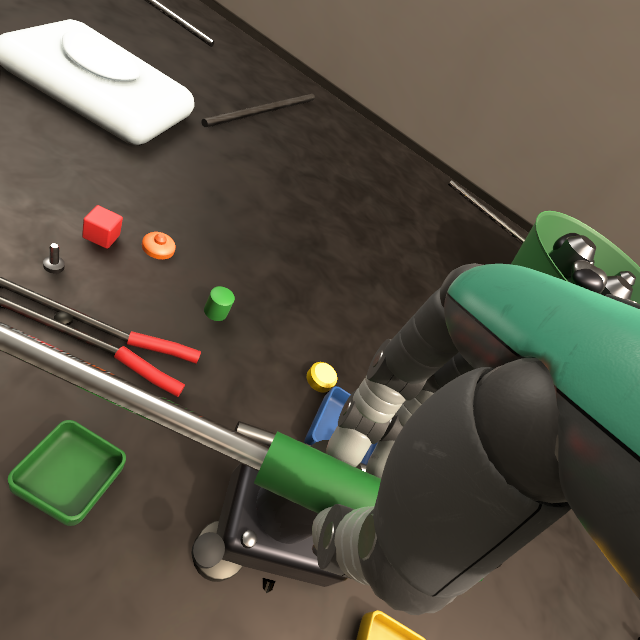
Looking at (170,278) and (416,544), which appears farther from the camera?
(170,278)

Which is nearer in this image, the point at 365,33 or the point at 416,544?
the point at 416,544

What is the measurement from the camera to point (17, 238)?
1.703 feet

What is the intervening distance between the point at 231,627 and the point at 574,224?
1.057 metres

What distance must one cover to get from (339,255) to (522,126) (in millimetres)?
751

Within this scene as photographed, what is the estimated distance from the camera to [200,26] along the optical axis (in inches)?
43.69

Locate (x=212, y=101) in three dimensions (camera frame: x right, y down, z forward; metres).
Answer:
(-0.227, -0.462, 0.914)

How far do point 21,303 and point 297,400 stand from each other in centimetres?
33.4

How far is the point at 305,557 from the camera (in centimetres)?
39.6

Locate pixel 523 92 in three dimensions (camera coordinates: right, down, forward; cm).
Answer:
(52.7, -58.9, 112.0)

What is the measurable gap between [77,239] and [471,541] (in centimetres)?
59.6

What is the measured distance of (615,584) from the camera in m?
0.617

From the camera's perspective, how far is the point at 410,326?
175mm

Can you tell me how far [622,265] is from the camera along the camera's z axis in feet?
3.390

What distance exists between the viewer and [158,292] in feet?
1.850

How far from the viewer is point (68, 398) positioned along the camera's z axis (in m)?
0.438

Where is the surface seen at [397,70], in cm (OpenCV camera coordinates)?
(21.3, -68.6, 118.8)

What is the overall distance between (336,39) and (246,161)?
0.618 m

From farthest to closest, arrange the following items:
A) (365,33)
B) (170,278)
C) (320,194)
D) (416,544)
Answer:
1. (365,33)
2. (320,194)
3. (170,278)
4. (416,544)

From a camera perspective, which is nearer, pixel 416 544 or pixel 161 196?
pixel 416 544

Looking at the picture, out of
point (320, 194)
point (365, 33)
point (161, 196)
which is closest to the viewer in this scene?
point (161, 196)

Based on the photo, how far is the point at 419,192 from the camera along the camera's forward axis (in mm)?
1106

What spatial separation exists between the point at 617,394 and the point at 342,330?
604mm
